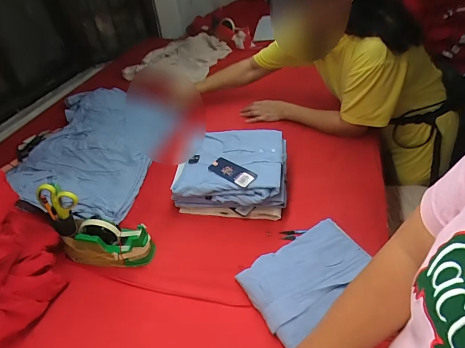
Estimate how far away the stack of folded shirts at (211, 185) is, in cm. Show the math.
Edges: (170, 187), (286, 187)
Actual size ≈ 29.1 cm
Size in the image = 286 - 170 = 116 px
Focal length ≈ 330 px
Distance = focal length × actual size / size in the image = 330 × 29.1 / 116 = 82.8 cm
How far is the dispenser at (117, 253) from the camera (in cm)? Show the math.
Edges: (61, 238), (155, 247)
Actual size ≈ 19.6 cm
Size in the image = √((155 - 61)² + (247 - 238)²) = 94 px
Distance = focal length × actual size / size in the image = 330 × 19.6 / 94 = 68.8 cm
